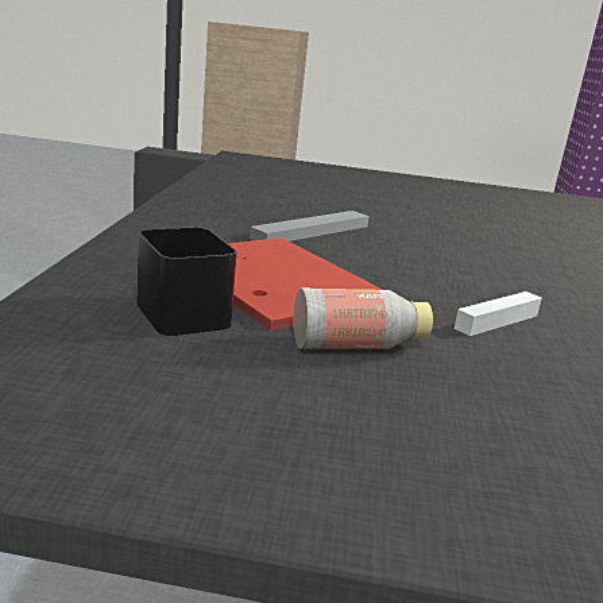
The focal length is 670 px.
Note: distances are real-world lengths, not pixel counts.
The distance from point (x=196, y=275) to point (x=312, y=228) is 33.0 cm.
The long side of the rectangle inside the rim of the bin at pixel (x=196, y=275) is 7.5 cm.
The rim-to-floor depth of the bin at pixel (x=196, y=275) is 6.5 cm.
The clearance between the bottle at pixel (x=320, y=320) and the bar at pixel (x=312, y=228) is 23.8 cm.
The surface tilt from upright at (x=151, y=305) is 0 degrees.
